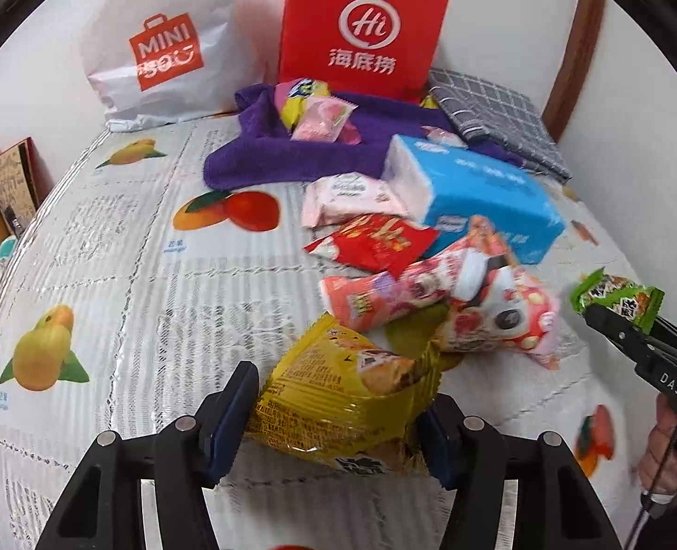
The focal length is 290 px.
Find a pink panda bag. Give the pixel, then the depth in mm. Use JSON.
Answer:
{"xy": [497, 315], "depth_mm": 133}

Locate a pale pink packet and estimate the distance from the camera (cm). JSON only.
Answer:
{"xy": [348, 193], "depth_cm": 19.7}

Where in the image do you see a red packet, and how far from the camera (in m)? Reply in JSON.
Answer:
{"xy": [376, 243], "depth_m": 0.155}

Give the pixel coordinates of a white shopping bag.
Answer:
(166, 45)

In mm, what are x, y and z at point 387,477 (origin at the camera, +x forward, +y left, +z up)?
(103, -23, -90)

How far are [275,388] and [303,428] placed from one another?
0.017 meters

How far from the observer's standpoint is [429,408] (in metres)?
0.080

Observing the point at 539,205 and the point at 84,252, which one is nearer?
the point at 84,252

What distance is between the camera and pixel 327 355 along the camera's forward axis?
0.323 feet

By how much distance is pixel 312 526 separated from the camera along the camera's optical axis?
3.31 inches

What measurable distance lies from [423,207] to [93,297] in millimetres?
217

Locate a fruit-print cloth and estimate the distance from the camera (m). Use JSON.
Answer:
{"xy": [123, 258], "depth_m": 0.153}

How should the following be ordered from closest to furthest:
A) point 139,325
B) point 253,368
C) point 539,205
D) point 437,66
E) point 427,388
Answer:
point 427,388
point 253,368
point 139,325
point 539,205
point 437,66

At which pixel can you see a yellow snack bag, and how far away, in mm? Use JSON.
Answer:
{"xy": [348, 389], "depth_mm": 83}

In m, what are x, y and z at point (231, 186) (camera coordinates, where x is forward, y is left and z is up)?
(0.211, 0.085, 0.072)

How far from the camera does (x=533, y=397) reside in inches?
5.41

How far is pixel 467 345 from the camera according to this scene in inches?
5.60

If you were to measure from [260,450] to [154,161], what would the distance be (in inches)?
10.92

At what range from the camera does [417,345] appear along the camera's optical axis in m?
0.151

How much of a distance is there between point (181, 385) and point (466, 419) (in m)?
0.121

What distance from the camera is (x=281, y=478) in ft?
0.316

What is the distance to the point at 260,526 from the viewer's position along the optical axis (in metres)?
0.080

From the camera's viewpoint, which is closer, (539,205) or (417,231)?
(417,231)
